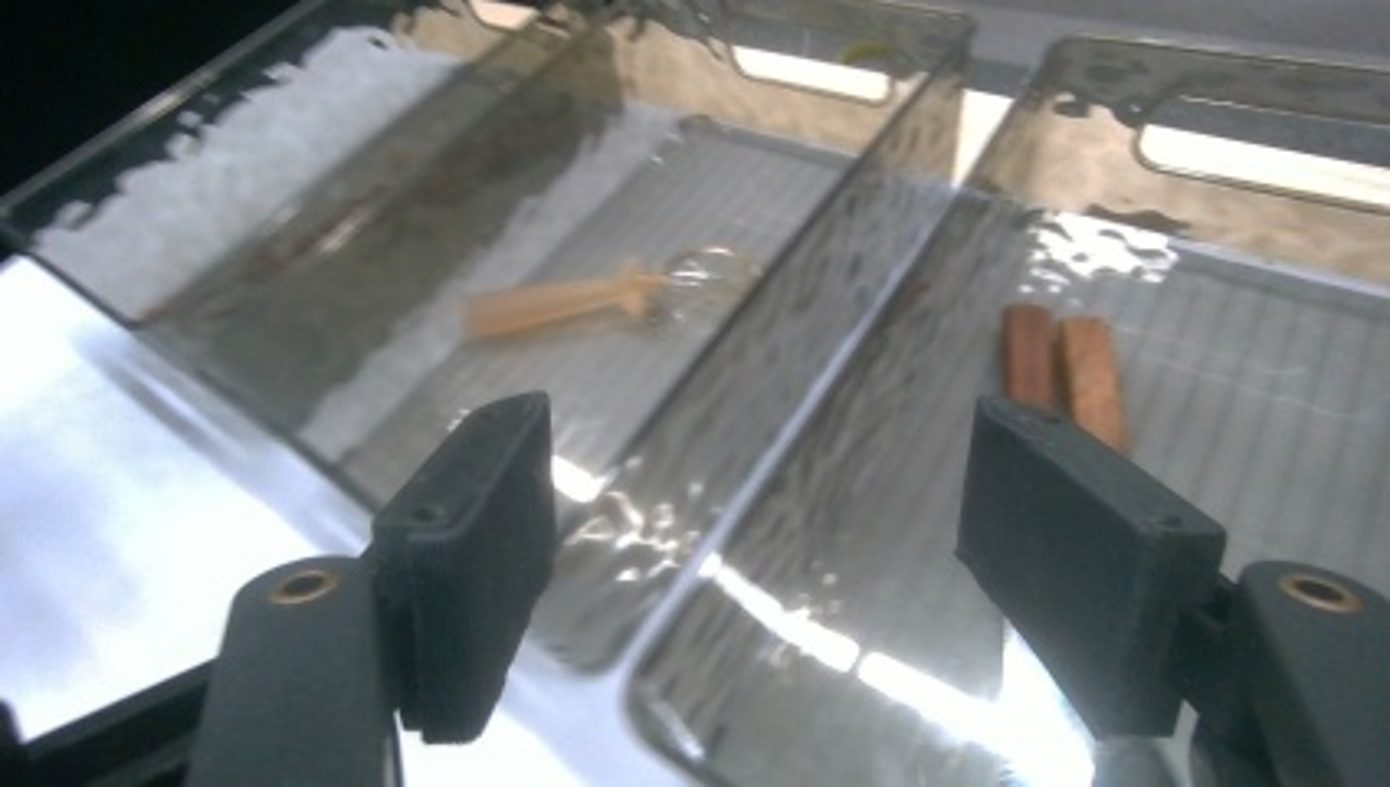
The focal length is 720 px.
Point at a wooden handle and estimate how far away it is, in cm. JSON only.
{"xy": [1086, 345], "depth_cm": 24.2}
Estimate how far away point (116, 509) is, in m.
0.300
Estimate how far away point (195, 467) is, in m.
0.307
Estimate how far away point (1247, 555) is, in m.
0.209
